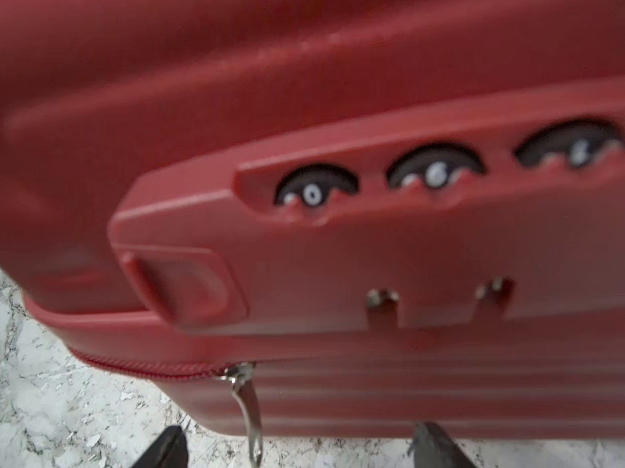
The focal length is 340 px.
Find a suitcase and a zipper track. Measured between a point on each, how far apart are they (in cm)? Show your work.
Suitcase: at (405, 184), depth: about 5.8 cm
Zipper track: at (152, 371), depth: about 11.6 cm
Offset in the image plane: about 8.3 cm
Depth offset = 11.6 - 5.8 = 5.8 cm
Total distance = sqrt(offset in the image plane^2 + depth offset^2) = sqrt(8.3^2 + 5.8^2) = 10.1 cm
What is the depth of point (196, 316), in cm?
8.3
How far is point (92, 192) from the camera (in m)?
0.07
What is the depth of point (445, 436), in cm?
8.1
